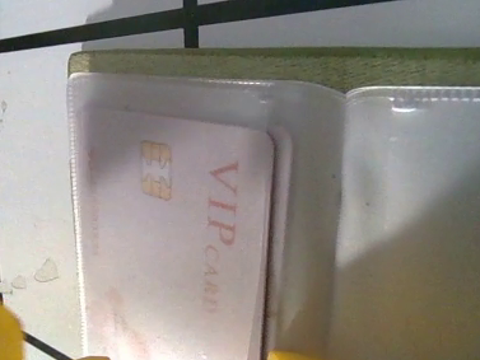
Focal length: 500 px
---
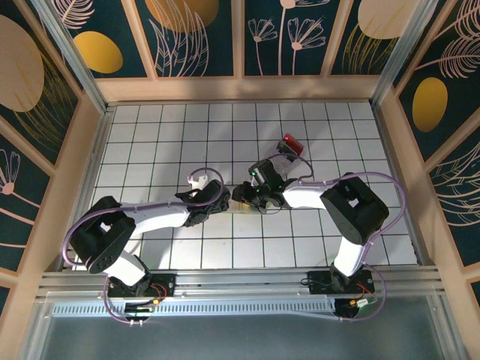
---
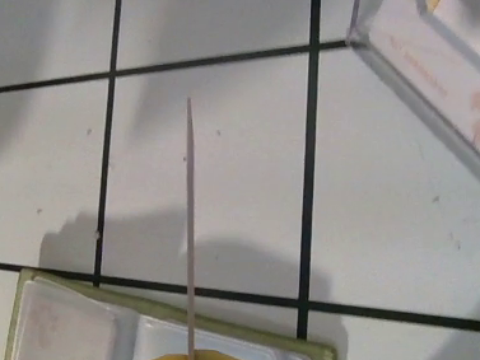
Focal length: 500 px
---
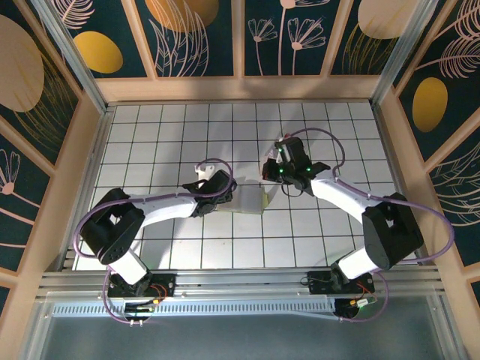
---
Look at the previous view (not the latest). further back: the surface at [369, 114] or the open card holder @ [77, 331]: The open card holder @ [77, 331]
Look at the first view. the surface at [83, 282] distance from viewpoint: 5.3 in
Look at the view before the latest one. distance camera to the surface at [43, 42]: 10.5 in
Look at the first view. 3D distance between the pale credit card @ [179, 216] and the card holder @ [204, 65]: 1.2 in
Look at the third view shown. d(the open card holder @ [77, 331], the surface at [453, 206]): 6.7 in
